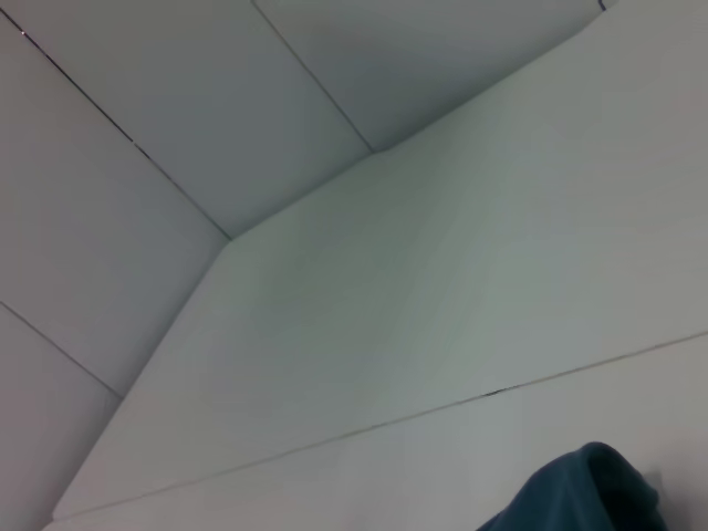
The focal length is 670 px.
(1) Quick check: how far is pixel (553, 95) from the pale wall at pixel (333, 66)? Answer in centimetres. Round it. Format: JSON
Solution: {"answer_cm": 34}
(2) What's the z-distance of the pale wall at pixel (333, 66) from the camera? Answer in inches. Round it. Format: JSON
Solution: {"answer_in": 38}
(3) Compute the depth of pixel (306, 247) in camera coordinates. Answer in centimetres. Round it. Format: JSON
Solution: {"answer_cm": 97}
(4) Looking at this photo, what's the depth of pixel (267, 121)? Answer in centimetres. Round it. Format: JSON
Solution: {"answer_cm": 108}
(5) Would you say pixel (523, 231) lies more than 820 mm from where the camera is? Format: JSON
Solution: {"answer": false}
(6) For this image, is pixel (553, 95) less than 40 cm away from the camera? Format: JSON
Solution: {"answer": false}
